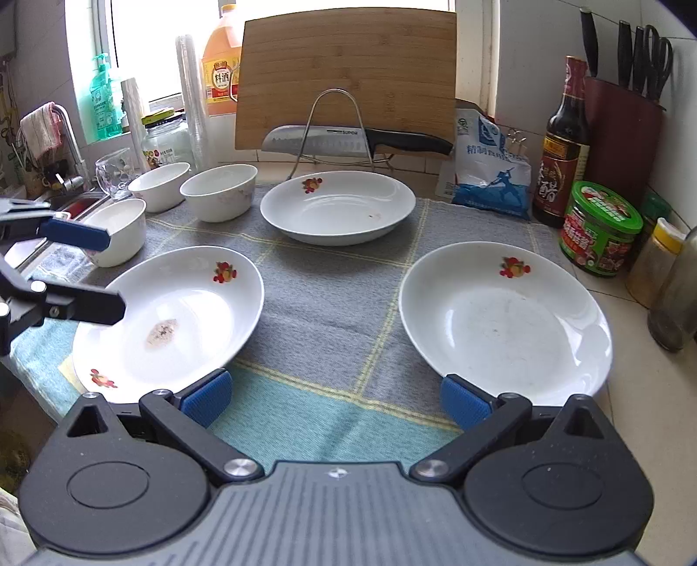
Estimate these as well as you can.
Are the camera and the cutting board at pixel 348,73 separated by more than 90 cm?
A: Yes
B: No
B
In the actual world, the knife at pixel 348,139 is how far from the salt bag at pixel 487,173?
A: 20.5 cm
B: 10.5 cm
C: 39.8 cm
A
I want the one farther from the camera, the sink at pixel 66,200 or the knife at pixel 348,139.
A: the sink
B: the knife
A
